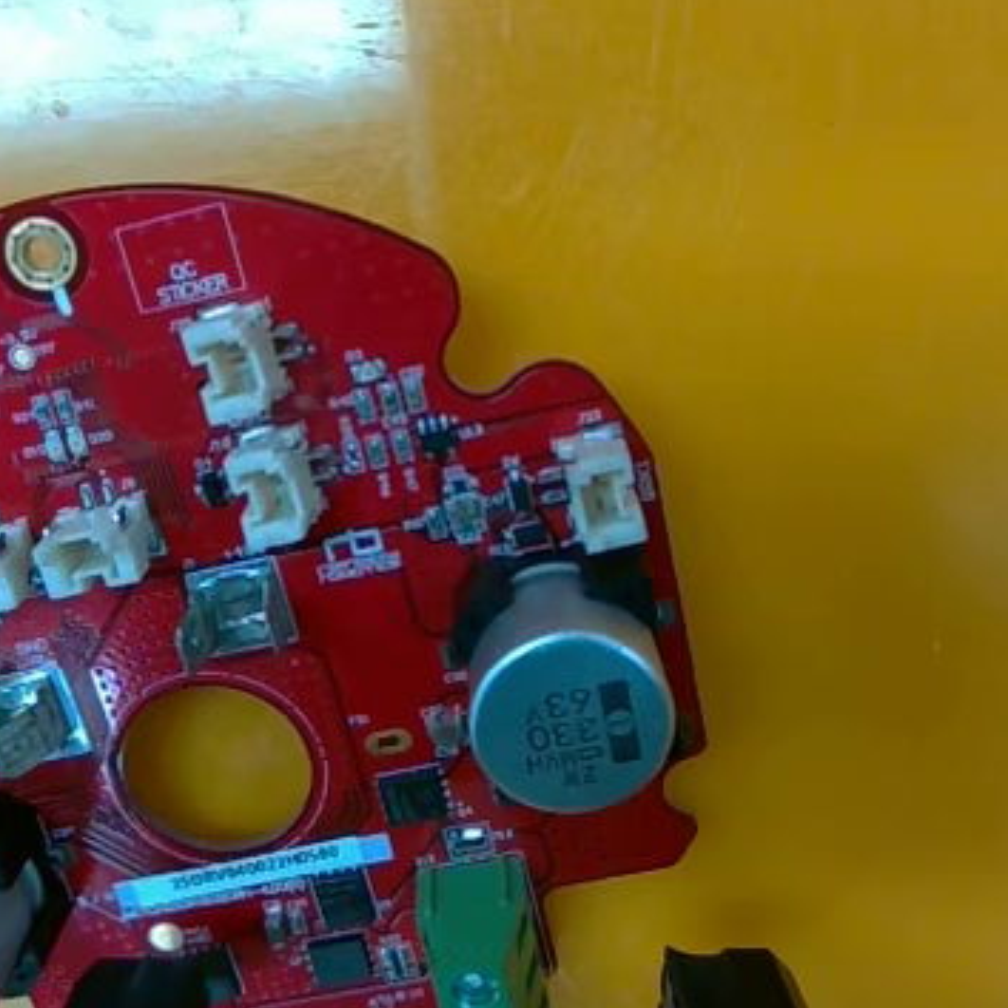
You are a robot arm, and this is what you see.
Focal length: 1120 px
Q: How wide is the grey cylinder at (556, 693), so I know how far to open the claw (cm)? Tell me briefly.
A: For the grey cylinder at (556, 693), the width is 1.6 cm.
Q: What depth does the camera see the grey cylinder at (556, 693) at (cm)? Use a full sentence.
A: The estimated depth of the grey cylinder at (556, 693) from the camera is 8.9 cm.
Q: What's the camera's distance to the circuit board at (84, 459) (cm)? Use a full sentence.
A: Looking through the camera, the circuit board at (84, 459) is about 9.7 cm away.
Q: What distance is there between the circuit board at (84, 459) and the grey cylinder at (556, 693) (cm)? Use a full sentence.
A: As the crow flies, the circuit board at (84, 459) to the grey cylinder at (556, 693) is 4.5 cm.
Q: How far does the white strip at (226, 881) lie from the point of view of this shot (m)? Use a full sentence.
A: Relative to the camera, the white strip at (226, 881) sits at a depth of 0.109 m.
